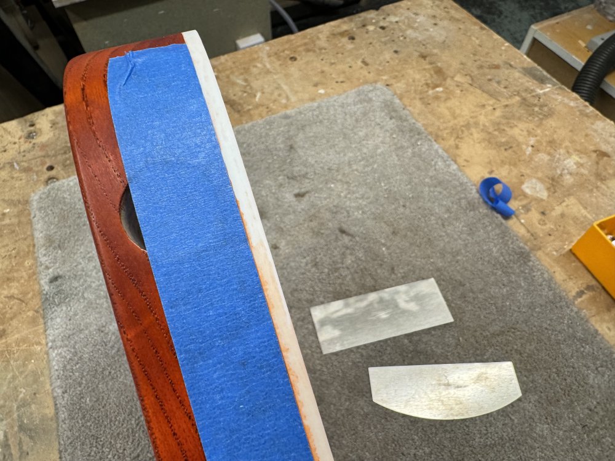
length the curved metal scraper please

about 11.2 centimeters

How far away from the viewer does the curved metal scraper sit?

about 40.8 centimeters

